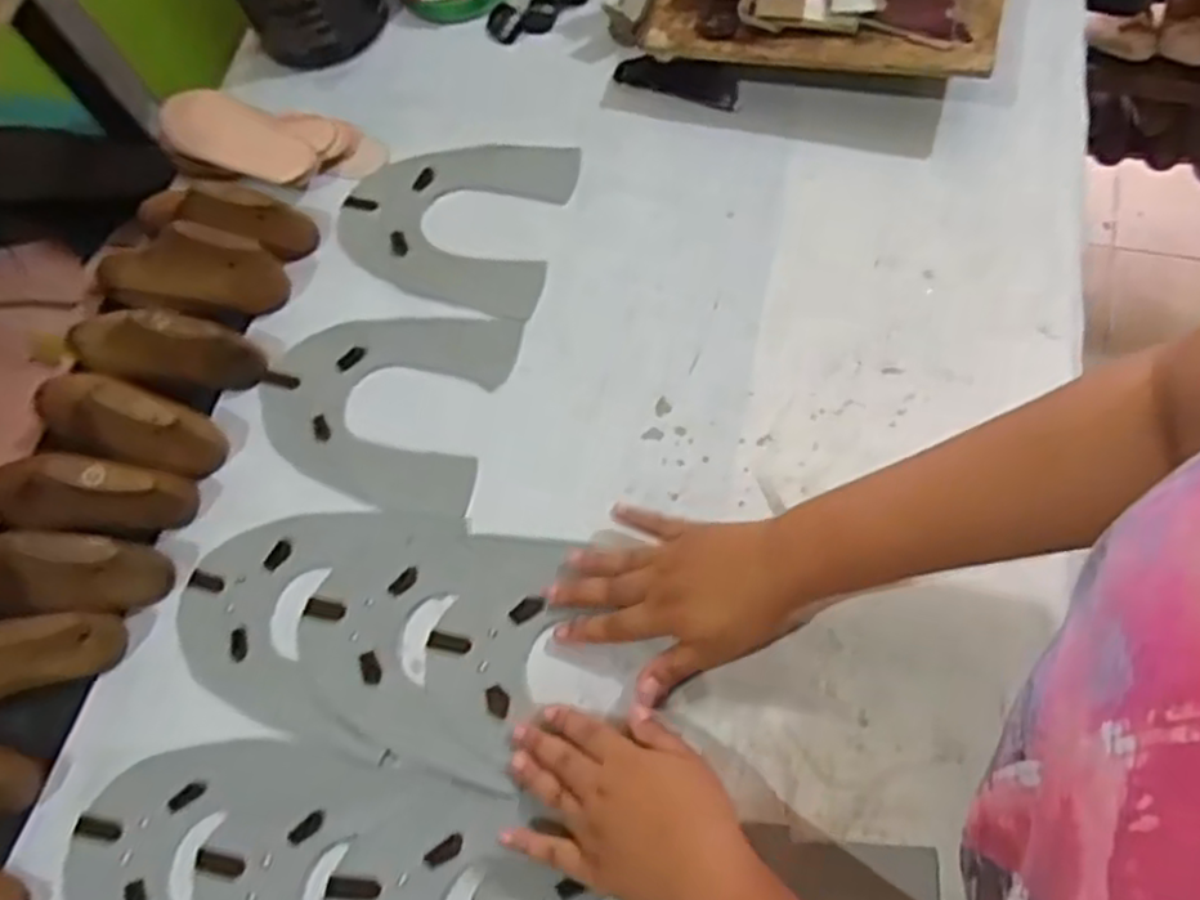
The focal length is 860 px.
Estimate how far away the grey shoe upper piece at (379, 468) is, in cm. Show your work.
Edges: (268, 376), (508, 376)
True size ≈ 16.2 cm
Size in the image = 508 - 268 = 240 px
Distance from the camera = focal length × true size / size in the image = 860 × 16.2 / 240 = 58.0 cm
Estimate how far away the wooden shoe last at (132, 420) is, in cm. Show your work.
Edges: (35, 401), (229, 450)
True size ≈ 13.0 cm
Size in the image = √((229 - 35)² + (450 - 401)²) = 200 px
Distance from the camera = focal length × true size / size in the image = 860 × 13.0 / 200 = 55.9 cm
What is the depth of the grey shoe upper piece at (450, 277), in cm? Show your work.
Edges: (345, 198), (570, 198)
True size ≈ 16.7 cm
Size in the image = 570 - 345 = 225 px
Distance from the camera = focal length × true size / size in the image = 860 × 16.7 / 225 = 63.8 cm
